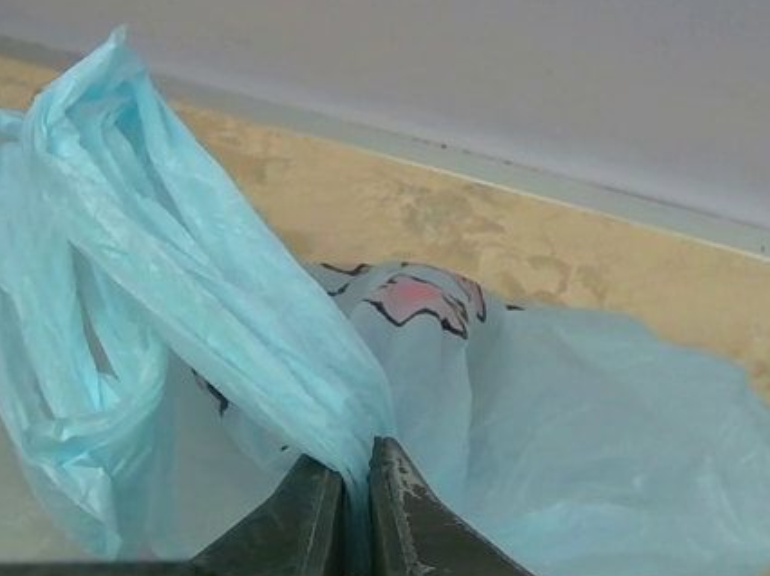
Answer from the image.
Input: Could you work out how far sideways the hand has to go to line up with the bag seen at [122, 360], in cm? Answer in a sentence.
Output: Lining my fingers up with the bag seen at [122, 360] takes a sideways move of 4.3 cm to the left.
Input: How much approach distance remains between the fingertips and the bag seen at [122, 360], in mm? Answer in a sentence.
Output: Along the tool axis, the bag seen at [122, 360] sits beyond the tool tip by 10 mm.
